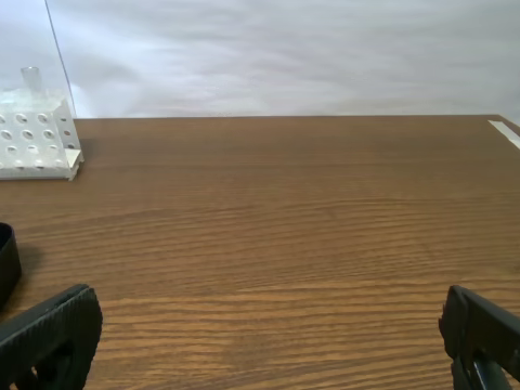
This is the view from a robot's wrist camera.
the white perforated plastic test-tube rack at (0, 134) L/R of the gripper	left
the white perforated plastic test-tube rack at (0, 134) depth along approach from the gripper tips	0.279 m
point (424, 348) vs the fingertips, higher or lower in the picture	lower
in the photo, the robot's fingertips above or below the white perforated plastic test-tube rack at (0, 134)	below
